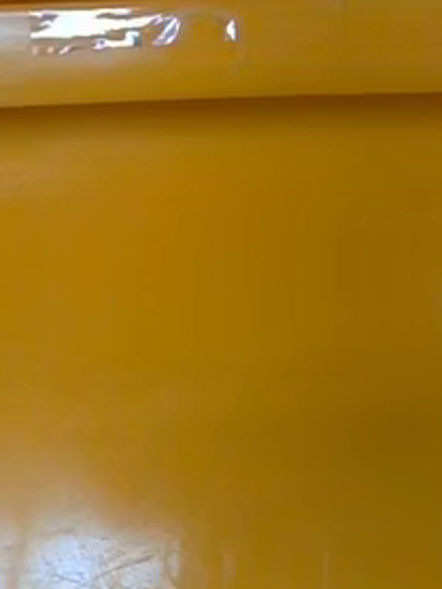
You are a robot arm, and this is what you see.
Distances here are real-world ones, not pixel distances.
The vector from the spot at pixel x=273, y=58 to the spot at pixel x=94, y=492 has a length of 14.2 cm.
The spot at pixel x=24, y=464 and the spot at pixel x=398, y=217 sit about 11.8 cm from each other.
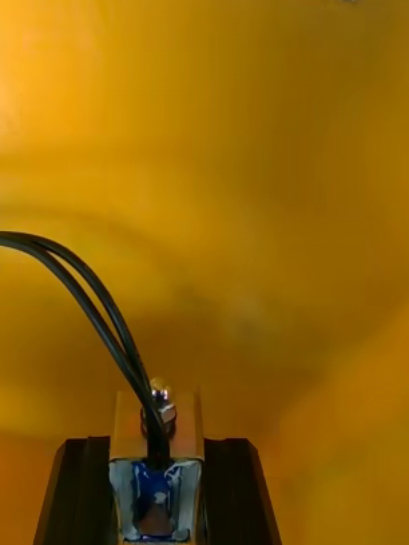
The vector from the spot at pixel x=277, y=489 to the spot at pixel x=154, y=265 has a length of 7.2 cm.
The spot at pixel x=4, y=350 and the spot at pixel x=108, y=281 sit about 3.1 cm from each other.
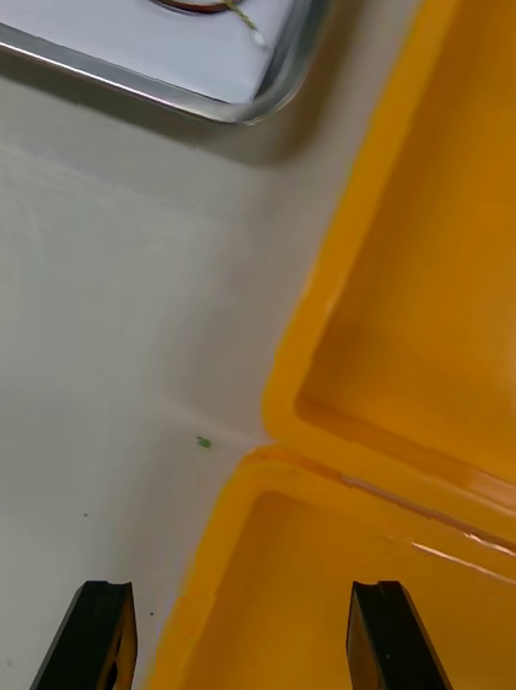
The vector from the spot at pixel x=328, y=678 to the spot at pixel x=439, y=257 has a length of 25.9 cm.
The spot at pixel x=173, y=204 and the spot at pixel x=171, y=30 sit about 10.3 cm from each other.
